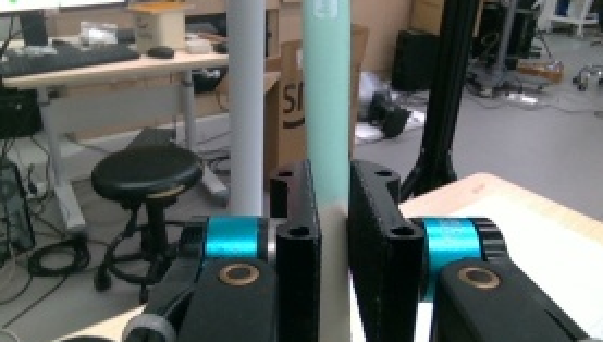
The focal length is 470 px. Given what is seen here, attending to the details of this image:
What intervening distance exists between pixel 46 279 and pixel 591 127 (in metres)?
3.232

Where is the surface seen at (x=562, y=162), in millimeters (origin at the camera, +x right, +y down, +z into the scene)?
(1431, -47, 2635)

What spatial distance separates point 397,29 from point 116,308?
2.923 m

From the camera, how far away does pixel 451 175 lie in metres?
1.764

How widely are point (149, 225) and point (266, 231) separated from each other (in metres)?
1.316

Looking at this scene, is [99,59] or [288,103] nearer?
[99,59]

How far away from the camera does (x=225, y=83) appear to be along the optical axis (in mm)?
2954

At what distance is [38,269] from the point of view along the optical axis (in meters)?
1.550

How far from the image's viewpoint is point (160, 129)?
7.187 feet

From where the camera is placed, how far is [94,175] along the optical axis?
4.172ft

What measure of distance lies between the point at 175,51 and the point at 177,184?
0.682 m

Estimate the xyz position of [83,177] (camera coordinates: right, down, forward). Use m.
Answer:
(-1.027, 0.031, 2.185)

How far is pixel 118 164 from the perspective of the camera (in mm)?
1327

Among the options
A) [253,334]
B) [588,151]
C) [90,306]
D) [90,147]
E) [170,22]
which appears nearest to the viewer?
[253,334]

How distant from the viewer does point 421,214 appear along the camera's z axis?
791 mm

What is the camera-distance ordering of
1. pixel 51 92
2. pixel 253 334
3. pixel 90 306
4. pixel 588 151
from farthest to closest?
pixel 588 151 → pixel 51 92 → pixel 90 306 → pixel 253 334

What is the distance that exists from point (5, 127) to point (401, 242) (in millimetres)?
2866

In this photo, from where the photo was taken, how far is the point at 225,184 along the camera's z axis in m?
2.187

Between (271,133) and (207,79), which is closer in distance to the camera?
(271,133)

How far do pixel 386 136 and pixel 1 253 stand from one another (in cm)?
200.7

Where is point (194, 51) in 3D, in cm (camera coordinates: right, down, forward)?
(-39.0, -43.6, 171.4)

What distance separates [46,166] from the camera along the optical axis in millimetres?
2220

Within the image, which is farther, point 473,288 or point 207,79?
point 207,79
